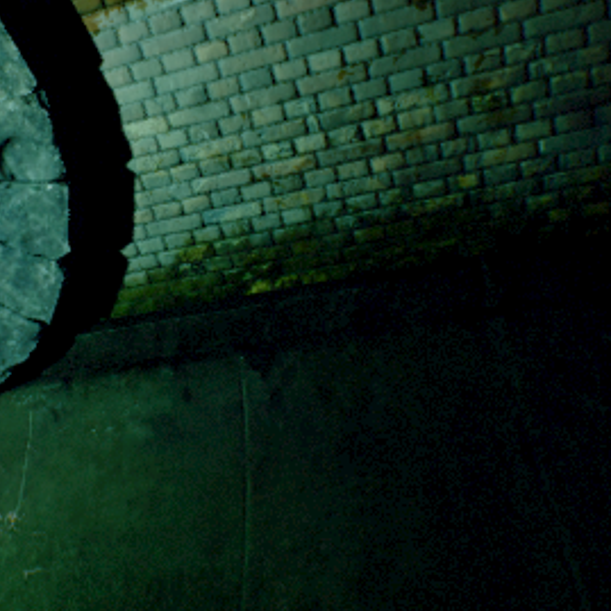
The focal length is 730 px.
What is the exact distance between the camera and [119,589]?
337 centimetres

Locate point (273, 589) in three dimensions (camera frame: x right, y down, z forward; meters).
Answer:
(-0.17, 1.15, 3.25)

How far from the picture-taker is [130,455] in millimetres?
3823

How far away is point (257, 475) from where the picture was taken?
3643 mm

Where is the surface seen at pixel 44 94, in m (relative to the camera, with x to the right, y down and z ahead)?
(-1.15, -0.93, 2.97)

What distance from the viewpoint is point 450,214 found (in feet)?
12.0

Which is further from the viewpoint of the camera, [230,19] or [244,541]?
[244,541]

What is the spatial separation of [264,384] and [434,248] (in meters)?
1.09

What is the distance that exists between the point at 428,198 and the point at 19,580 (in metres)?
2.66

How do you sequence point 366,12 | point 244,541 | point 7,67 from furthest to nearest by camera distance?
point 244,541
point 366,12
point 7,67

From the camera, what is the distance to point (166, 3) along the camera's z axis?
2973 mm

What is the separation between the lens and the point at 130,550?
351 cm

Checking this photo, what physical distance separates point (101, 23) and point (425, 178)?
1.66 metres

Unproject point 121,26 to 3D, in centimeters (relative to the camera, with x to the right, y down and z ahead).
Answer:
(-81, -125, 303)

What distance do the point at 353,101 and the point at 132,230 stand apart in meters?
1.30

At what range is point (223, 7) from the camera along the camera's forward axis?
2998 mm

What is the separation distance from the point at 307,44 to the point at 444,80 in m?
0.61

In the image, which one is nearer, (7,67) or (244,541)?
(7,67)

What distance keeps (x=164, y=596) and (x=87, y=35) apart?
2.50 metres

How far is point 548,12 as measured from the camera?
10.1ft

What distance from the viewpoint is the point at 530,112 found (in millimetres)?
3334

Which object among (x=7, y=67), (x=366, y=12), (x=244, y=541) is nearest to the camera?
(x=7, y=67)
